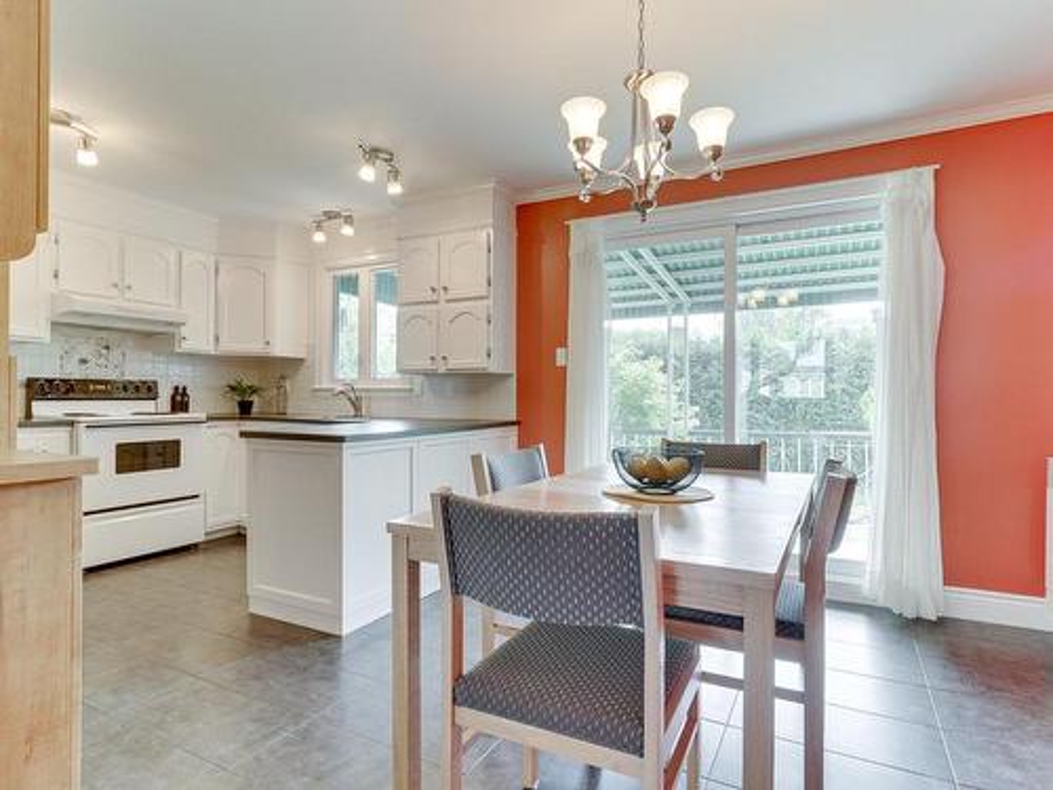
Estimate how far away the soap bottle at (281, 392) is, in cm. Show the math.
Edges: (281, 374), (281, 415)
Physical size ≈ 35.6 cm
Size in pixels = 415 - 374 = 41 px
Focal length ≈ 580 px
Depth = focal length · physical size / size in pixels = 580 · 35.6 / 41 = 503.6 cm
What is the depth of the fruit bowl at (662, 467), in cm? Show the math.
Edges: (613, 464), (702, 467)
Physical size ≈ 27.6 cm
Size in pixels = √((702 - 613)² + (467 - 464)²) = 89 px
Depth = focal length · physical size / size in pixels = 580 · 27.6 / 89 = 179.9 cm
